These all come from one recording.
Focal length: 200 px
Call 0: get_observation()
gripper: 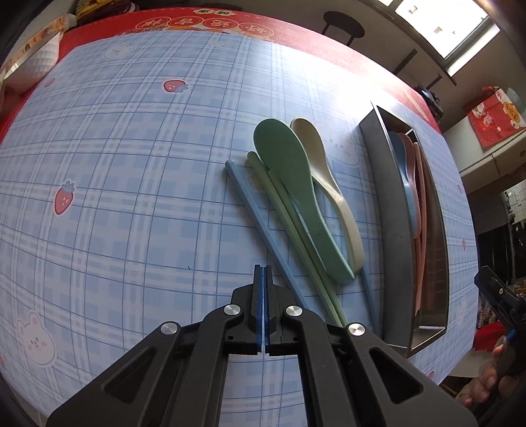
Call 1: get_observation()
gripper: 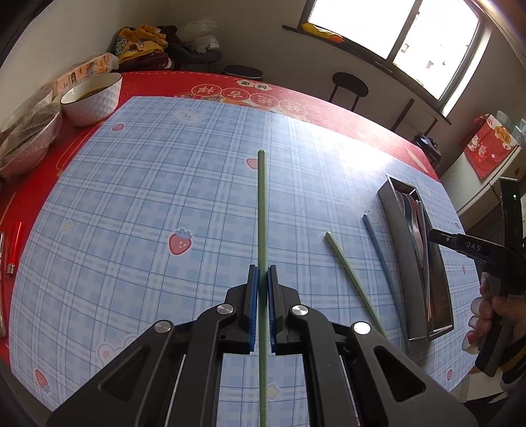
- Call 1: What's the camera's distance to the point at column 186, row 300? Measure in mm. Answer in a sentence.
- Along the camera's viewing axis, the point at column 186, row 300 is 170 millimeters out.
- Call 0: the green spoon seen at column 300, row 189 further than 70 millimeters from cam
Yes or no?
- yes
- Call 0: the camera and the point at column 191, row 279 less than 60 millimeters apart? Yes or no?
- no
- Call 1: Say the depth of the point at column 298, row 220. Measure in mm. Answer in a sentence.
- Relative to the camera, the point at column 298, row 220 sits at a depth of 252 millimeters.
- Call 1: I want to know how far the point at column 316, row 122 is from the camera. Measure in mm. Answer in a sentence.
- Seen from the camera, the point at column 316, row 122 lies at a depth of 425 millimeters.
